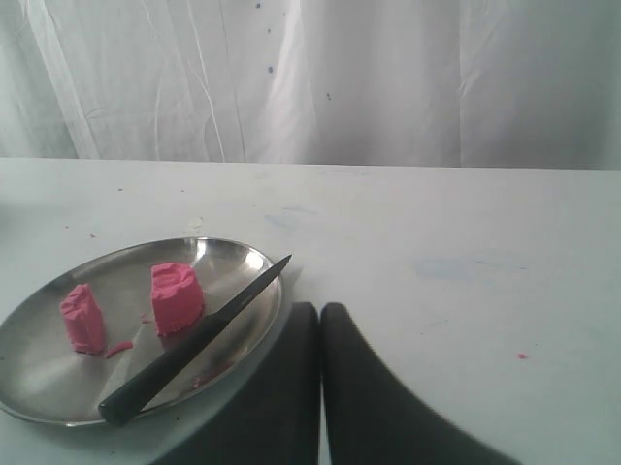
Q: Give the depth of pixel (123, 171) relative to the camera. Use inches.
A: Approx. 33in
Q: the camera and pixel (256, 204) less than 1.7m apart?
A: Yes
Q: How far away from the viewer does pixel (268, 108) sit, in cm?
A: Approx. 89cm
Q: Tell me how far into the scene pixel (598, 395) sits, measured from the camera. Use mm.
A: Approx. 334mm
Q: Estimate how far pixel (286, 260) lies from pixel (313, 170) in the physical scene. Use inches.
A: Approx. 12in
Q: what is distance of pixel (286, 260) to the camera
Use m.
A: Approx. 0.50m
